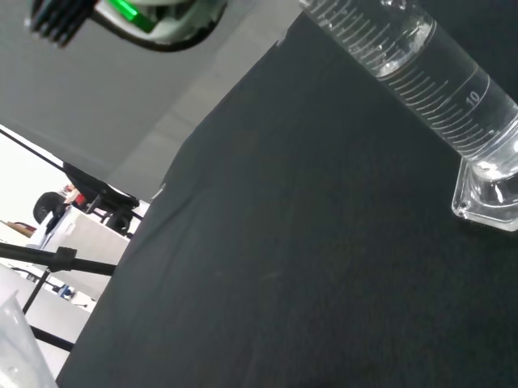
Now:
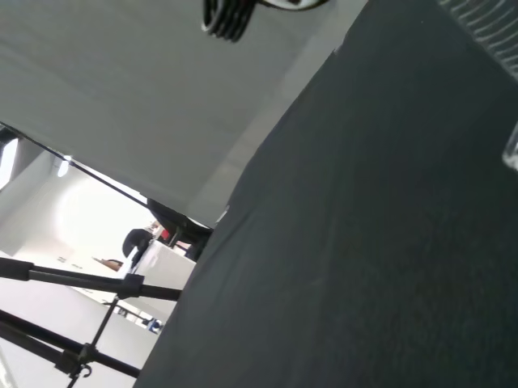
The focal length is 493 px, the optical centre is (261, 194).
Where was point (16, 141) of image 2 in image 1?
out of view
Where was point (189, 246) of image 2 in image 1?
[105, 213]
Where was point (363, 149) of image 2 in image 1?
[312, 157]
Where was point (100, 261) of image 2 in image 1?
[7, 224]
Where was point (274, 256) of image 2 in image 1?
[225, 246]
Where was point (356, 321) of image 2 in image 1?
[312, 315]
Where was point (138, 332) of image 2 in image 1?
[53, 300]
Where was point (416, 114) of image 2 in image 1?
[363, 135]
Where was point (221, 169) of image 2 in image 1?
[149, 139]
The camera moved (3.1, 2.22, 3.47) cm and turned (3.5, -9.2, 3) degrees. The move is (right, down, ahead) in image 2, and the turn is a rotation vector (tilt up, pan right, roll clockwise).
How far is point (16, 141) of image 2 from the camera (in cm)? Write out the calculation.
Same point in image 1: out of view, so can't triangulate
Depth ~ 744.7 cm
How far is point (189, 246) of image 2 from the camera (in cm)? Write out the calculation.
Same point in image 1: (105, 213)
Lens distortion: small
Without the rotation = (105, 213) rotated by (-3.5, 9.2, -3) degrees = (190, 248)
Shift in y = 248 - 246 = 2 px, too small to triangulate
Depth ~ 406.6 cm
